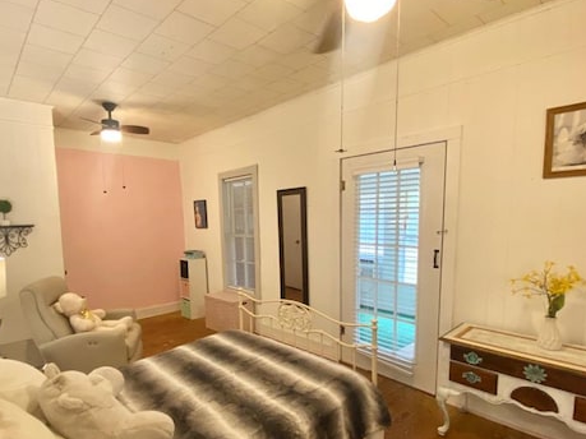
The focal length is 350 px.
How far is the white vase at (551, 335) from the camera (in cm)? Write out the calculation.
Edge pixels: (549, 317), (549, 350)
Actual span ≈ 18.9 cm
Span in pixels = 350 - 317 = 33 px
Distance from the camera = focal length × actual span / span in pixels = 350 × 18.9 / 33 = 200.5 cm
